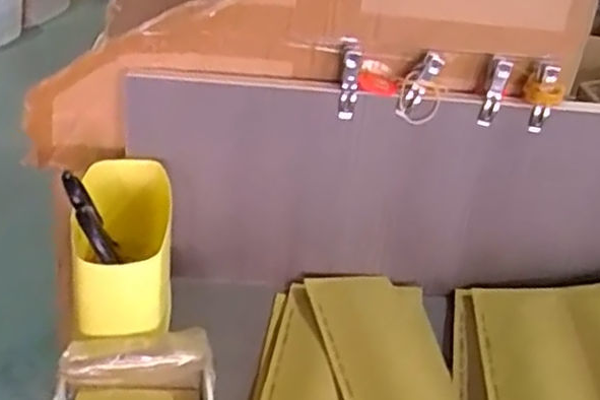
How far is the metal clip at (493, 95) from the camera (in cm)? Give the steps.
Opposite edges: (504, 56), (481, 125)
True size ≈ 6.1 cm
Size in the image = sqrt((504 - 481)^2 + (125 - 56)^2) = 73 px
Focal length ≈ 690 px
Depth = focal length * true size / size in the image = 690 * 6.1 / 73 = 57.7 cm
